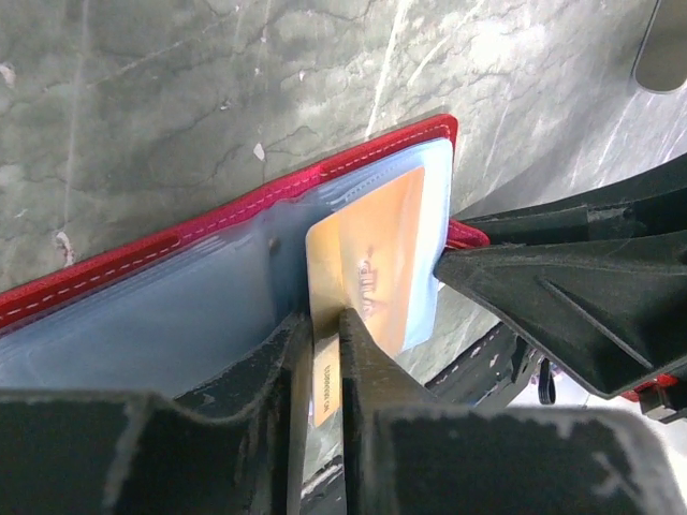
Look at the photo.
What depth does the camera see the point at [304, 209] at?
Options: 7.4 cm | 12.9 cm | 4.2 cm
12.9 cm
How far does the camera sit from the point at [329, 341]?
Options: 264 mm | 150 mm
150 mm
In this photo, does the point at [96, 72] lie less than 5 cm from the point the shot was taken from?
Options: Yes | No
No
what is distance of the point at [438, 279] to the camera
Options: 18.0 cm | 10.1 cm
18.0 cm
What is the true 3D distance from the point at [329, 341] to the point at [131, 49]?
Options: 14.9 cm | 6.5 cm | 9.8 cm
9.8 cm
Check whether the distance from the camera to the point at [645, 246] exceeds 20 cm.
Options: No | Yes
No
